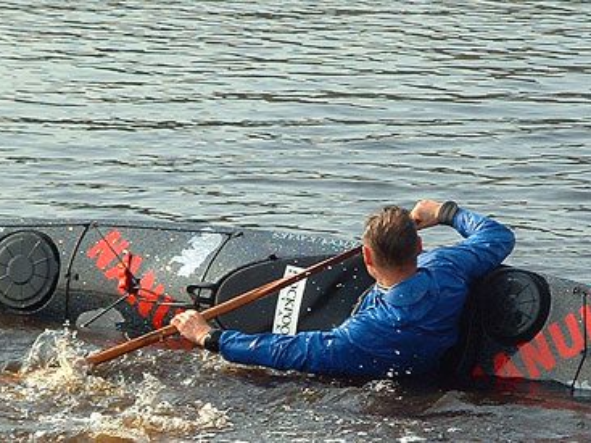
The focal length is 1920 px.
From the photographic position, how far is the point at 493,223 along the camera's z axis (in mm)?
9485

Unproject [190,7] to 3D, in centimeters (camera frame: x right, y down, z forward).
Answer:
(-138, -282, 2531)

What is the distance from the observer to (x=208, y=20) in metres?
24.1

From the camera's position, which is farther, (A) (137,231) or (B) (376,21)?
(B) (376,21)

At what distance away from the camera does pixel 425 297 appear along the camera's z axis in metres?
8.93

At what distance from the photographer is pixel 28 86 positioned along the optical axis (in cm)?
1885

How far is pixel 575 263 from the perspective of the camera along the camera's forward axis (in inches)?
479

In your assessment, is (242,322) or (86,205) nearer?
(242,322)

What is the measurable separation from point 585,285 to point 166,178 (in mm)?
5905

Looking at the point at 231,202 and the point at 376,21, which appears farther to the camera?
the point at 376,21

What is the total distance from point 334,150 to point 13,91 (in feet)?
13.0

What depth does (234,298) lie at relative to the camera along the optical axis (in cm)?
960

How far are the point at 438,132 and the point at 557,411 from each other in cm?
816

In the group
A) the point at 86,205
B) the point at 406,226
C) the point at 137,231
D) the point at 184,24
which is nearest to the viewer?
the point at 406,226

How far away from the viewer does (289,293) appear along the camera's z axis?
959 cm

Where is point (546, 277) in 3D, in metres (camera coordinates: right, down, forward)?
(1.24, 0.28, 9.43)

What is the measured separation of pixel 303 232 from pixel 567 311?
12.4ft

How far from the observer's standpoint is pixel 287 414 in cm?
891

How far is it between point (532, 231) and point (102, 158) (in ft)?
13.2

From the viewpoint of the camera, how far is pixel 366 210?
13.7 m

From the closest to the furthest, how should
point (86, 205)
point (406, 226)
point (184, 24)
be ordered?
1. point (406, 226)
2. point (86, 205)
3. point (184, 24)

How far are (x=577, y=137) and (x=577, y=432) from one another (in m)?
8.38

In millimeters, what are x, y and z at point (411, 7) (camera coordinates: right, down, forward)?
(1564, -2889, 25864)
